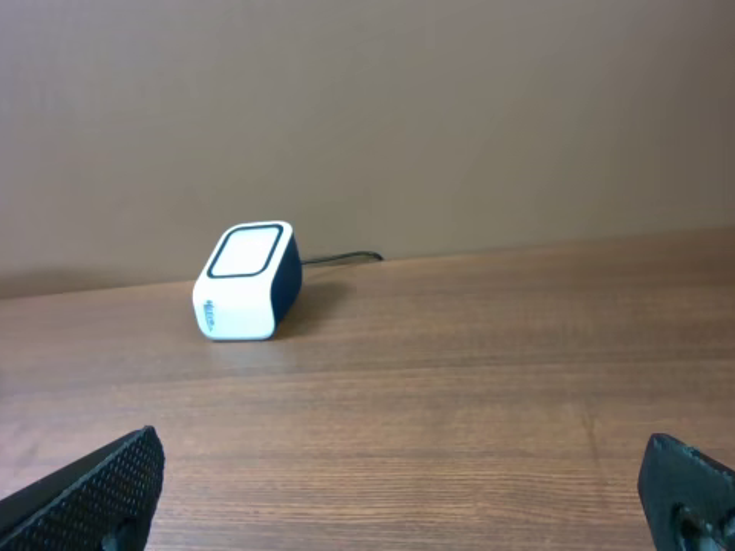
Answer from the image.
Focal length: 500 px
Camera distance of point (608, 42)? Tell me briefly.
Close to 19.2 inches.

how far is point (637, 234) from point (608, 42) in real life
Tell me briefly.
About 8.8 inches.

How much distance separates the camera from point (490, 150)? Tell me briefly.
About 22.1 inches.

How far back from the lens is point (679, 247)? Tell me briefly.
Approximately 21.1 inches.

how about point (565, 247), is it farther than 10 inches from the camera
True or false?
True

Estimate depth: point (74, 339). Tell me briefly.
Depth: 24.0 inches.

